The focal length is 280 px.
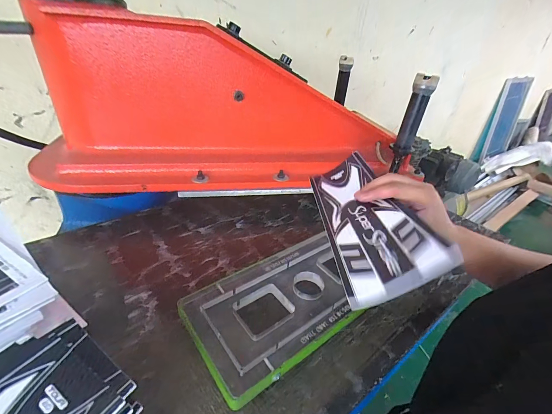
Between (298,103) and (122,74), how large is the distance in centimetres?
30.5

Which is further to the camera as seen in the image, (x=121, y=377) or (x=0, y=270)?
(x=0, y=270)

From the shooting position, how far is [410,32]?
1.589m

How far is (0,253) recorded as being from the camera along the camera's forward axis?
1.106ft

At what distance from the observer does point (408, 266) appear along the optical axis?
0.233 meters

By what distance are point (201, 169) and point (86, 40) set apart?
0.836 feet

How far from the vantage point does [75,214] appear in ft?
1.893

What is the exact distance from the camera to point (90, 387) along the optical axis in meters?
0.191

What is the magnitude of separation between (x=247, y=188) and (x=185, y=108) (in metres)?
0.197

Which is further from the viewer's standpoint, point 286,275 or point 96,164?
point 96,164

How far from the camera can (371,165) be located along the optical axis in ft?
1.934

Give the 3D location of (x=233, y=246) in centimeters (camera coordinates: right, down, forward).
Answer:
(-7.0, 6.5, 46.2)

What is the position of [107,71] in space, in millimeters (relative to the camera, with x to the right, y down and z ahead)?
(-276, -221, 462)

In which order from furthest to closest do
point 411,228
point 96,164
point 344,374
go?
point 96,164
point 344,374
point 411,228

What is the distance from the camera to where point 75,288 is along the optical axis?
1.215 feet

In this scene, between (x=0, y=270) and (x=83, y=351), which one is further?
(x=0, y=270)

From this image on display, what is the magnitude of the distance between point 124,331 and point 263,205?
12.70 inches

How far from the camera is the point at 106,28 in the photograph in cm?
42.4

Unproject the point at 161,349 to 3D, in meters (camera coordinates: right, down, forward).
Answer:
(-0.126, 0.157, 0.311)

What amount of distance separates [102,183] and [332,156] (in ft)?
1.459

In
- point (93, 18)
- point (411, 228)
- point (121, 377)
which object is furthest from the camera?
point (93, 18)

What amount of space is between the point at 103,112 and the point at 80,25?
0.431 ft

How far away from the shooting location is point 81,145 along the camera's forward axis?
51.9 cm
